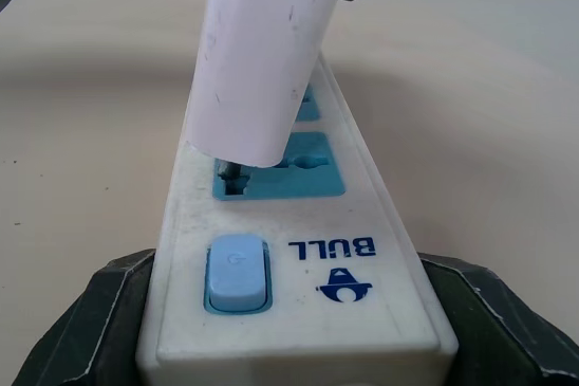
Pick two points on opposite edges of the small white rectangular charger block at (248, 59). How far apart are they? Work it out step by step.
True size ≈ 2.2 cm
Opposite edges: (198, 51), (312, 71)
Apparent size = √((312 - 198)² + (71 - 51)²) = 116 px
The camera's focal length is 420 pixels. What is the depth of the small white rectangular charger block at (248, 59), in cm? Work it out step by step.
Distance from the camera = focal length · true size / apparent size = 420 · 2.2 / 116 = 8.0 cm
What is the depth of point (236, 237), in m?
0.08
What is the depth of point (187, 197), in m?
0.10
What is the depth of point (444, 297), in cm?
7.6
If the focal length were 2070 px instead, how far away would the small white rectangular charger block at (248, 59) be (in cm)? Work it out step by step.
Distance from the camera = focal length · true size / apparent size = 2070 · 2.2 / 116 = 39.3 cm
